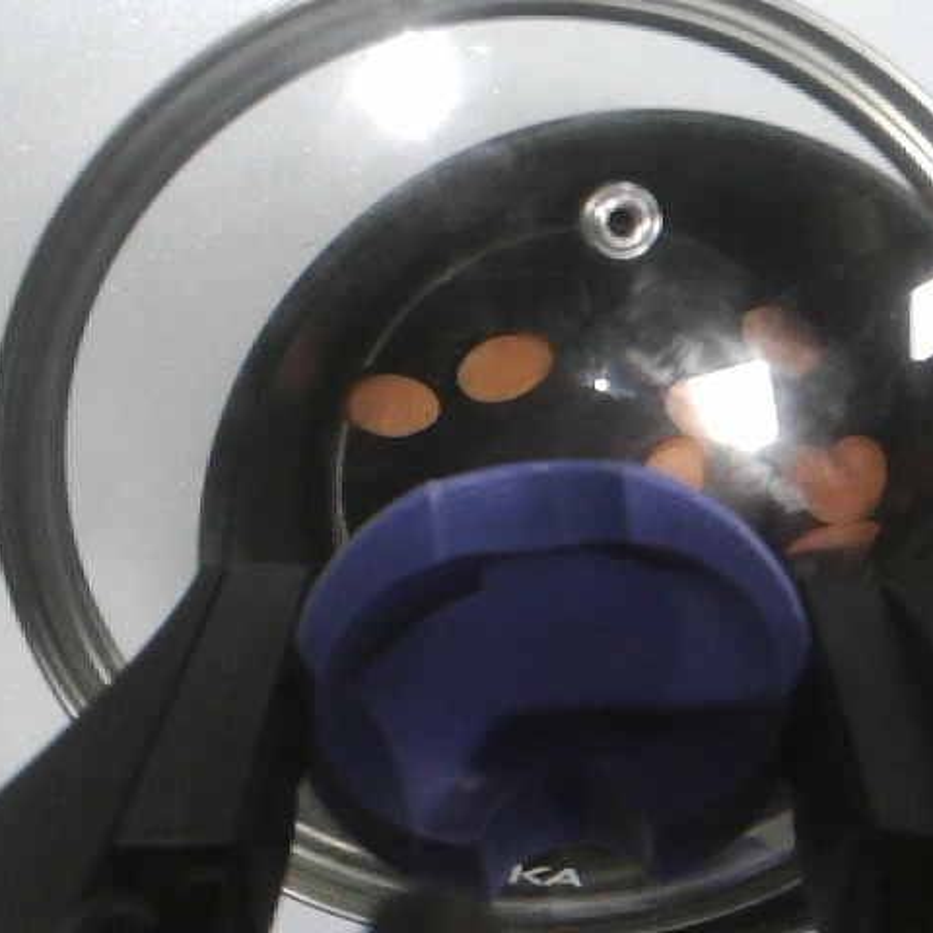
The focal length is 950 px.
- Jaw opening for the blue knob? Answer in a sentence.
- The estimated width of the blue knob is 5.1 centimeters.
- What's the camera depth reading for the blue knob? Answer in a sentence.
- From where the picture was taken, the blue knob is about 9.9 centimeters away.
